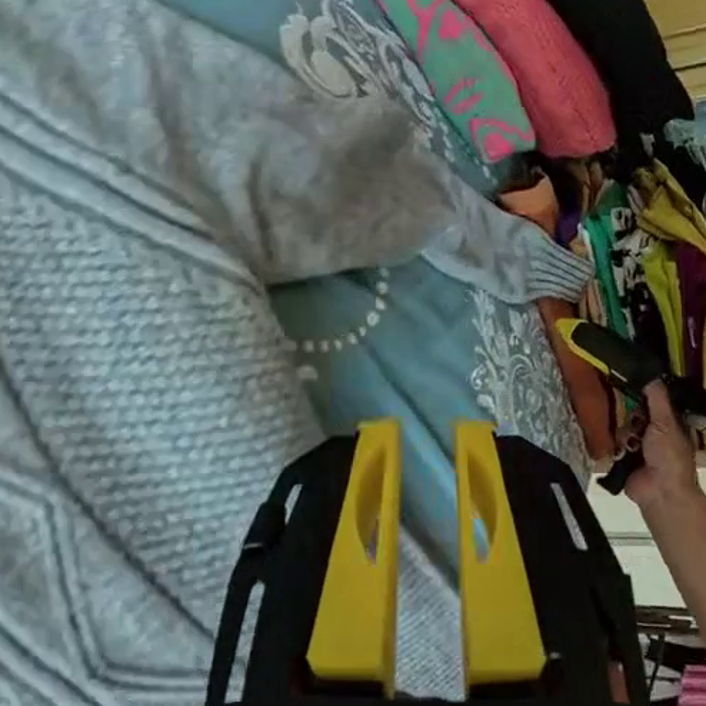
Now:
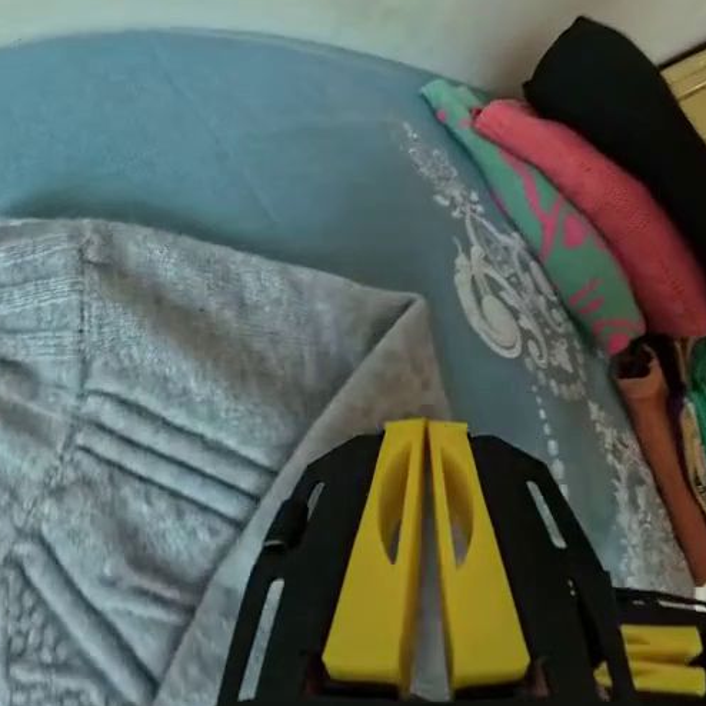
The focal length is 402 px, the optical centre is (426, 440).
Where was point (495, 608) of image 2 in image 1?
moved
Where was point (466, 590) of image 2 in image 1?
moved
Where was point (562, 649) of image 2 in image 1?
on the gripper
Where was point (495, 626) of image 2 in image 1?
moved
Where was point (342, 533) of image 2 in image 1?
moved
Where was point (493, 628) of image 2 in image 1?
moved
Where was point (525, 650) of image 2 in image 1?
on the gripper
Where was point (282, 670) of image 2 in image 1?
on the gripper
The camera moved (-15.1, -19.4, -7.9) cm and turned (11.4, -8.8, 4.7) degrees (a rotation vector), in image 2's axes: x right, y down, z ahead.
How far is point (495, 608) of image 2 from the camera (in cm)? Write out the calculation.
Same point in image 1: it moved, so can't triangulate
Estimated depth ~ 7.2 cm
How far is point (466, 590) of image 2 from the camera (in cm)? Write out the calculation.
Same point in image 1: it moved, so can't triangulate
Estimated depth ~ 7.5 cm
